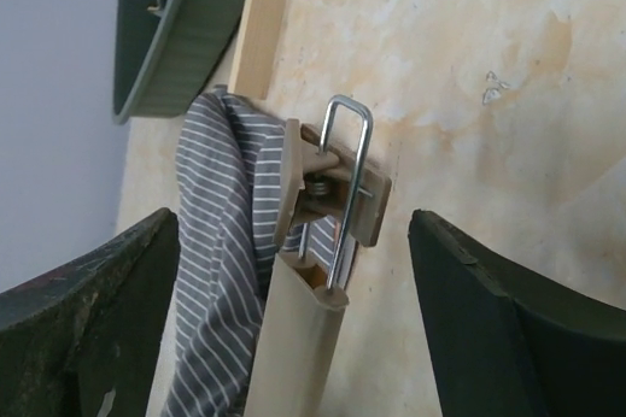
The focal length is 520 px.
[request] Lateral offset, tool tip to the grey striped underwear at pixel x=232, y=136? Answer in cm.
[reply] 4.8 to the left
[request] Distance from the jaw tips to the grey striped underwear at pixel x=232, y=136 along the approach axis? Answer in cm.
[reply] 14.4
